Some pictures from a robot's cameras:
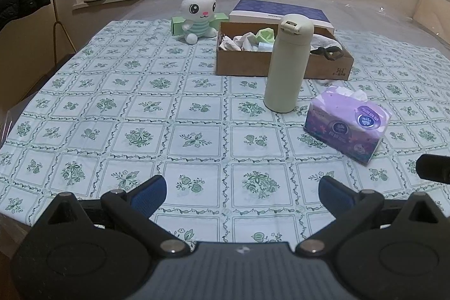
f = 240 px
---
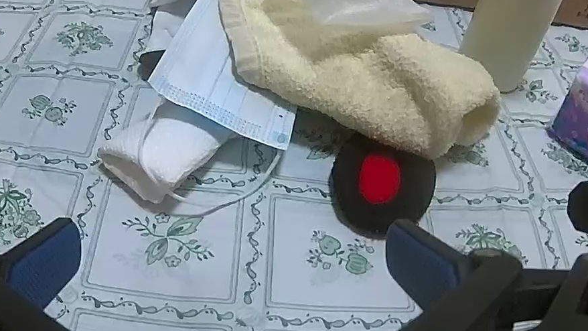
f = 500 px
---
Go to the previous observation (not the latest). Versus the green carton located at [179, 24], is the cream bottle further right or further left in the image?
right
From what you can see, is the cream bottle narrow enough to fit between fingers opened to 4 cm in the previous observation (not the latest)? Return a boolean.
false
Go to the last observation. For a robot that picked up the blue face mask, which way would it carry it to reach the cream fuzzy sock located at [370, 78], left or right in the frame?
right
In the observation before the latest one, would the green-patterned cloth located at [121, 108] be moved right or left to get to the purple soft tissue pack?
right
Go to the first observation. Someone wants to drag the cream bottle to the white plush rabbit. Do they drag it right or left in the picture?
left
